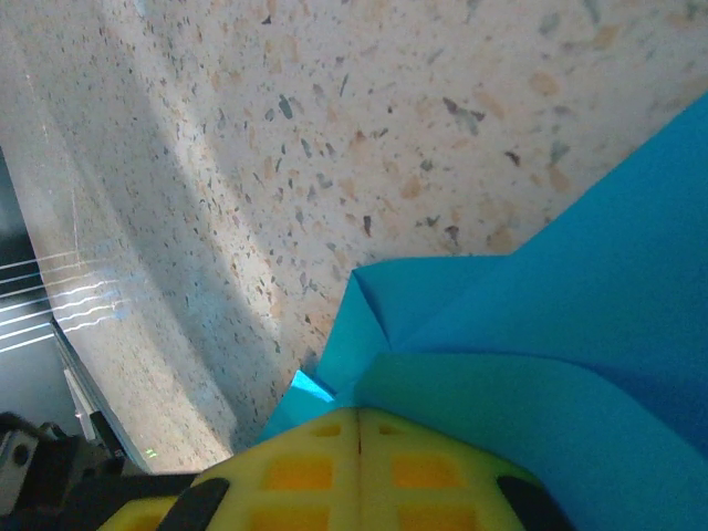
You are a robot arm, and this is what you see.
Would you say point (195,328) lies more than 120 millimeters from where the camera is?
yes
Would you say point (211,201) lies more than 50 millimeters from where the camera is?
yes
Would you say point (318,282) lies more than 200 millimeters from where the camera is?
no
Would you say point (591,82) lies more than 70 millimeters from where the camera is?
no
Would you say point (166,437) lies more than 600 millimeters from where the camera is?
no
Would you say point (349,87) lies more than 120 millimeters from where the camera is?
no
